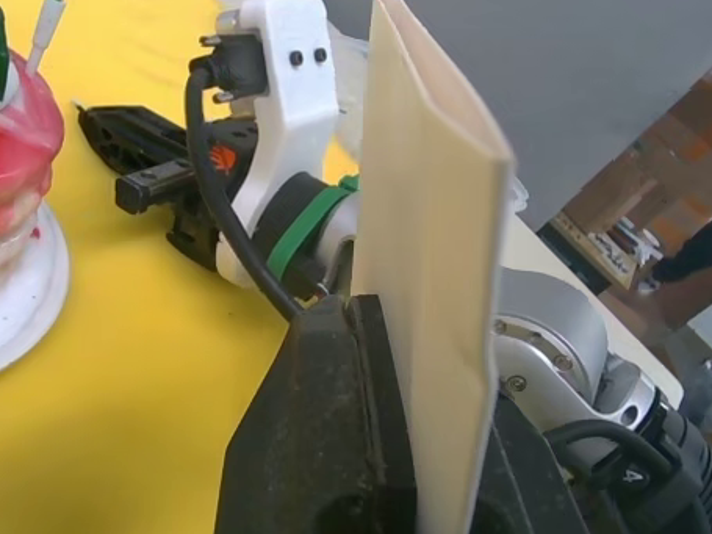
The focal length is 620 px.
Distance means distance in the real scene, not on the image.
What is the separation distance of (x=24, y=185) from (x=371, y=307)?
0.125 metres

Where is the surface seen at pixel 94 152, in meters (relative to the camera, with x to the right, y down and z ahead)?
(-0.121, -0.052, 0.280)

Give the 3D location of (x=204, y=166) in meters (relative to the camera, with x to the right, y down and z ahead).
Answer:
(-0.051, -0.033, 0.207)

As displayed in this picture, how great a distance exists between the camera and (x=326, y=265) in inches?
9.07

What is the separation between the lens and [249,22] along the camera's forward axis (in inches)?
8.38

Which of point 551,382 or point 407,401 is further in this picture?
point 551,382

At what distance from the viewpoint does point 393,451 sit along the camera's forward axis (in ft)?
0.200

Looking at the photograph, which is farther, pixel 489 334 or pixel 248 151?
pixel 248 151

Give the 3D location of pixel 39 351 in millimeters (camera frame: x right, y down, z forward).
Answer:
(-104, 28, 197)

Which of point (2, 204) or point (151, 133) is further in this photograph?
point (151, 133)

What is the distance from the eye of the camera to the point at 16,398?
0.596ft

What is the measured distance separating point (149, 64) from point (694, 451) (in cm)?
34.1

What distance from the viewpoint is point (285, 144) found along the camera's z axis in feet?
0.742

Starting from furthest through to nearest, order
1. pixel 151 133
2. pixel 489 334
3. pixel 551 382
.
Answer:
pixel 151 133, pixel 551 382, pixel 489 334

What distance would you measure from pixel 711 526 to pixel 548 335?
0.273 feet

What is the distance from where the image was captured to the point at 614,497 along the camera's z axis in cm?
21.6

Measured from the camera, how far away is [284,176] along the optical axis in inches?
9.30

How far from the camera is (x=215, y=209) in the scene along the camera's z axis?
0.210 meters

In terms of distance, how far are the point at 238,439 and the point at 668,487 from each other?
7.65 inches

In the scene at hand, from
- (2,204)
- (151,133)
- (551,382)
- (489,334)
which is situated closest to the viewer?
(489,334)

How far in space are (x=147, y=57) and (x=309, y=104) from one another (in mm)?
196

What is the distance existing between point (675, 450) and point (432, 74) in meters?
0.199

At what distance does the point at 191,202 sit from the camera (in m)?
0.253
